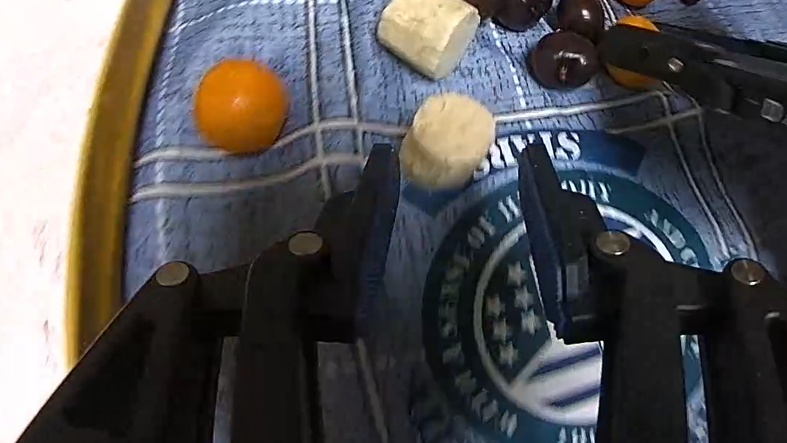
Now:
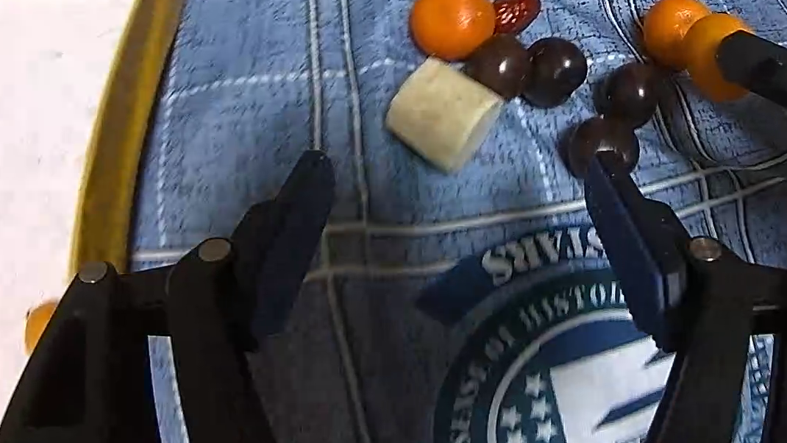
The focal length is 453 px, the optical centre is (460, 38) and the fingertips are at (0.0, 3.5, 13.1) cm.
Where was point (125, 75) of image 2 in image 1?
[136, 11]
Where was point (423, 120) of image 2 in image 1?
[409, 24]
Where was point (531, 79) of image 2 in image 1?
[503, 1]
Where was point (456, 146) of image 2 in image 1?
[439, 45]
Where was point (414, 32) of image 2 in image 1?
out of view
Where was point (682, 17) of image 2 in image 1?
out of view
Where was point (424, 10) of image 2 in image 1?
out of view
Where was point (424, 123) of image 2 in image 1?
[409, 27]
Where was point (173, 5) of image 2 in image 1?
out of view
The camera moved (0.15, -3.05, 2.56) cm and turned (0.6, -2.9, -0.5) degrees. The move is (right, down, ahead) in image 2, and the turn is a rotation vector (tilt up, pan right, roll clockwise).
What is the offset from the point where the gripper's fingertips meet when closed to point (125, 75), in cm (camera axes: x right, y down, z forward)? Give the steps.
Same point in image 1: (136, 11)
Lens distortion: too large to triangulate
Depth by eye ≈ 13.6 cm
Right of the camera ≈ -12.6 cm
Down from the camera ≈ 1.4 cm
Offset = (right, down, depth) - fingertips = (-12.6, 1.4, 13.6) - (0.0, 3.5, 13.1) = (-12.6, -2.1, 0.5) cm
Between the fingers? no
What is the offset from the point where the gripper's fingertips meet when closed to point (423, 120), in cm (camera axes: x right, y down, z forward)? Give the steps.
Same point in image 1: (409, 24)
Lens distortion: small
Without the rotation = (409, 24) rotated by (-0.6, 2.9, 0.5) degrees = (432, 28)
Disparity in y = 28 - 120 = -92 px
Pixels from centre = 28 - 38 = -10 px
Depth = (focal length × move down - pixels from centre × move ahead) / disparity = (453 × (-3.05) - (-10) × 2.56) / (-92) = (-1381.65 - (-25.6)) / (-92) = -1356.05 / (-92) = 14.7 cm
Right of the camera = (x - centre x) × depth / focal length = (423 - 460) × 14.7 / 453 = -1.2 cm
Down from the camera = (y - centre y) × depth / focal length = (120 - 38) × 14.7 / 453 = 2.7 cm
Offset = (right, down, depth) - fingertips = (-1.2, 2.7, 14.7) - (0.0, 3.5, 13.1) = (-1.2, -0.8, 1.6) cm
Between the fingers? no
